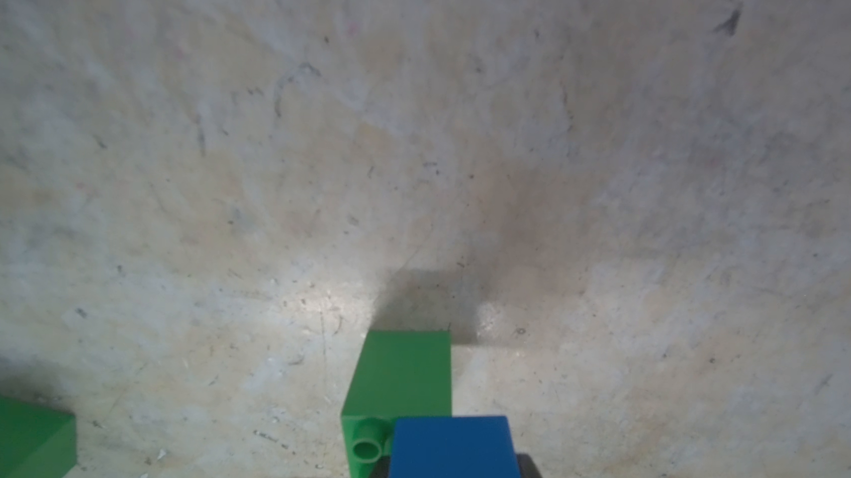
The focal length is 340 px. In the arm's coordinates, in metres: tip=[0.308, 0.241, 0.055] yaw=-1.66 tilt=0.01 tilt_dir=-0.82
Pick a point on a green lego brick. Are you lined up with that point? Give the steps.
Green lego brick: pixel (400, 385)
Where the gripper would land: (459, 461)
Gap right in the image ≈ -0.019 m
Gap up in the image ≈ 0.008 m
Image right, in the arm's axes = (cos(yaw), sin(yaw)) = (cos(-1.66), sin(-1.66)) = (-0.089, -0.996)
Image up, in the arm's axes = (-sin(yaw), cos(yaw)) = (0.996, -0.089)
Move = gap right · image right + gap up · image up = -0.019 · (-0.089, -0.996) + 0.008 · (0.996, -0.089) = (0.010, 0.018) m
Target = tip + move = (0.308, 0.241) + (0.010, 0.018) = (0.318, 0.259) m
Distance to move = √(0.010² + 0.018²) = 0.021 m
Lined up (within 0.02 m)? 0.021 ≥ 0.02, so no
